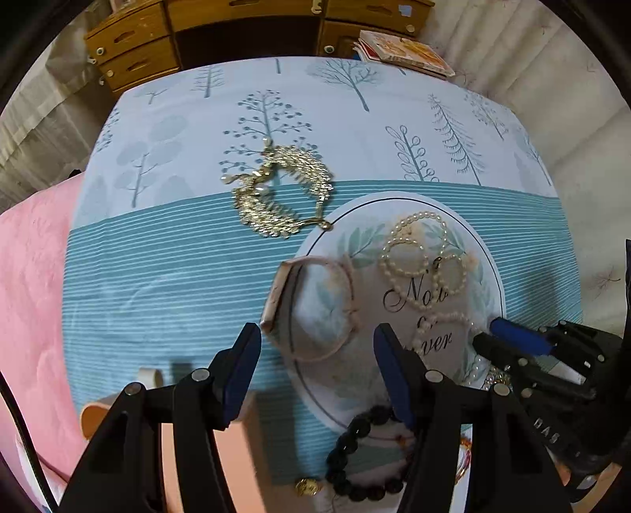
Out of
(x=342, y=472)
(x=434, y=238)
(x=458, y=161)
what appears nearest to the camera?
(x=342, y=472)

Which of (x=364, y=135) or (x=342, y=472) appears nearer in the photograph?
(x=342, y=472)

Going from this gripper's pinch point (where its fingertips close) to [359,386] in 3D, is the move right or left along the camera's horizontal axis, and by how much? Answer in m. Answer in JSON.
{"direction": "right", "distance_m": 0.031}

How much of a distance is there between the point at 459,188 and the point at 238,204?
202 mm

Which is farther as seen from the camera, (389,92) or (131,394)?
(389,92)

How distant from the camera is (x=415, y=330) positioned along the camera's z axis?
163 millimetres

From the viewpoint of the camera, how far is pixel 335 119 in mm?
198

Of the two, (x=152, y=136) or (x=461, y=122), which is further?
(x=461, y=122)

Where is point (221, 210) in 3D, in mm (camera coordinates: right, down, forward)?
(-69, -43, 168)

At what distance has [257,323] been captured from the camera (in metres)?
0.154

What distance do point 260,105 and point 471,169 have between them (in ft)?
0.747

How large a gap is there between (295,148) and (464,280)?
0.180m

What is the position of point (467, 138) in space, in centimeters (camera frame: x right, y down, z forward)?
(18.5, -15.6, 21.9)

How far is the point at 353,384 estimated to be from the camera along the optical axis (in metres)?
0.151

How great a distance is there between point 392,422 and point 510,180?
30.0 cm

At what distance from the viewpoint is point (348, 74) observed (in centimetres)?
21.8

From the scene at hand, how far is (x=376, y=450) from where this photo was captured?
0.461 ft

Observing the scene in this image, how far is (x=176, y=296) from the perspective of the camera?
15.1 cm

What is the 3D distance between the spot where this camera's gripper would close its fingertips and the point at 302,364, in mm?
36

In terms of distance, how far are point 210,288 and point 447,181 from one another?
225mm

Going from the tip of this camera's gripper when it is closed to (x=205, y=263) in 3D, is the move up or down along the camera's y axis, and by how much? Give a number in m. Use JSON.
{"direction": "up", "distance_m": 0.038}

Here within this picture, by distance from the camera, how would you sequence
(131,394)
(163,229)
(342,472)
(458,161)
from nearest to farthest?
(131,394), (342,472), (163,229), (458,161)

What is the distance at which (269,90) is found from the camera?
0.655ft

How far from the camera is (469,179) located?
7.96 inches

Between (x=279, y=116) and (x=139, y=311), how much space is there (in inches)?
8.06

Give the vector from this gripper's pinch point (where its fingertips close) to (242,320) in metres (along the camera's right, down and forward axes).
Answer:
(-0.047, 0.000, 0.023)

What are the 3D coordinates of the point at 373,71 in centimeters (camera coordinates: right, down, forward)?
(7.5, -24.8, 22.6)
